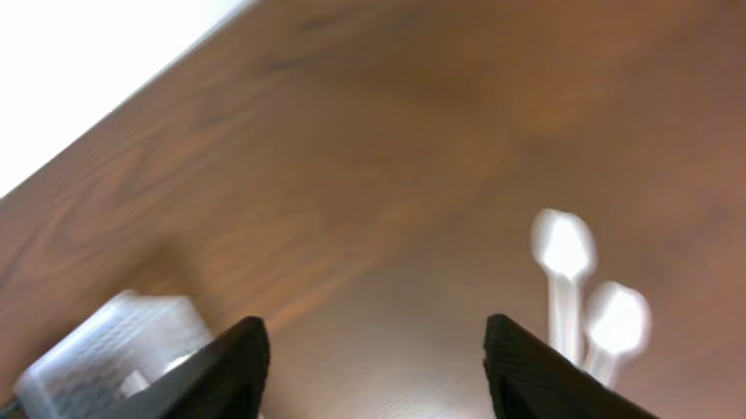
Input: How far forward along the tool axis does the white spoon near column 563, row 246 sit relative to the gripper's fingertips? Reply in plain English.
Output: Measured along the approach axis, the fingertips are short of the white spoon near column 563, row 246 by 25.5 cm.
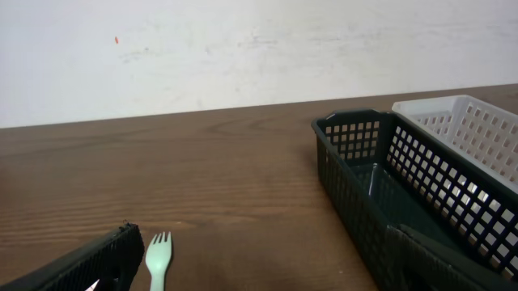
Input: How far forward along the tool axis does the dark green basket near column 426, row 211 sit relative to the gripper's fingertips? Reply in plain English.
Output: Measured along the approach axis, the fingertips are short of the dark green basket by 17.7 cm.
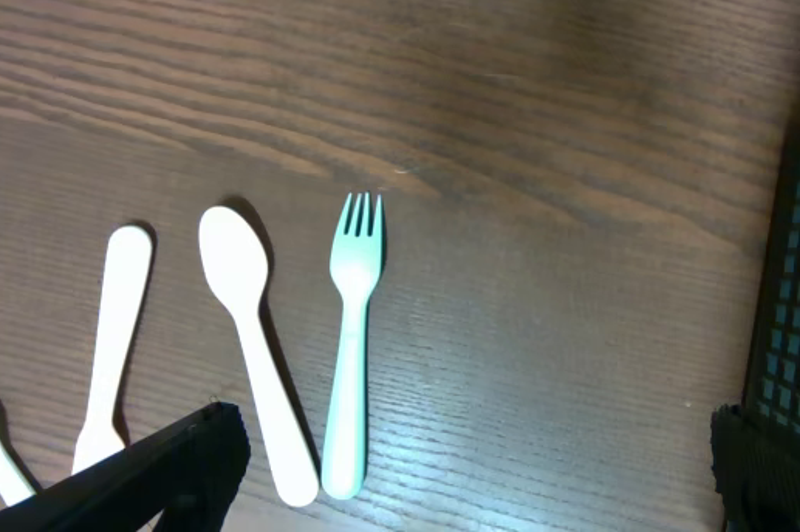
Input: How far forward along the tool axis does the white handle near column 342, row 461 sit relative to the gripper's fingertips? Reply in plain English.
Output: Measured along the approach axis, the fingertips are short of the white handle near column 342, row 461 by 11.5 cm.
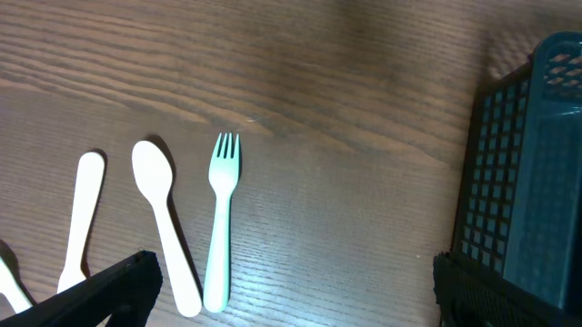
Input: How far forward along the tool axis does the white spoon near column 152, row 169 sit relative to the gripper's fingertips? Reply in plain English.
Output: Measured along the approach axis, the fingertips are short of the white spoon near column 152, row 169 by 16.0 cm.
